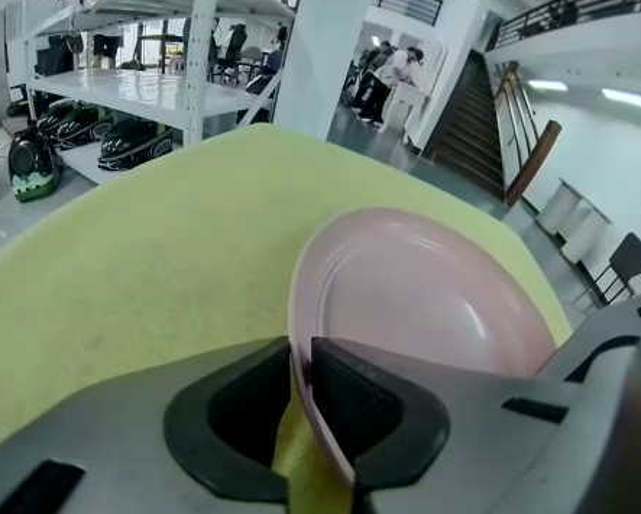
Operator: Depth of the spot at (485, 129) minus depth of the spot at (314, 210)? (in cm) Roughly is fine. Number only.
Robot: 234
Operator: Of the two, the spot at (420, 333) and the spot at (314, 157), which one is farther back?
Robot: spot at (314, 157)
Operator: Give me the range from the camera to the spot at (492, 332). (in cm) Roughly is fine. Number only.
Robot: 17
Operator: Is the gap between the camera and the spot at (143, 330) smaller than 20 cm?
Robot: yes
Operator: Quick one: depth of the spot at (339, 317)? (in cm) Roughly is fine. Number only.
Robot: 15
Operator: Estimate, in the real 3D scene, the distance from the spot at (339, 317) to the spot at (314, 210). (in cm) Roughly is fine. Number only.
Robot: 13
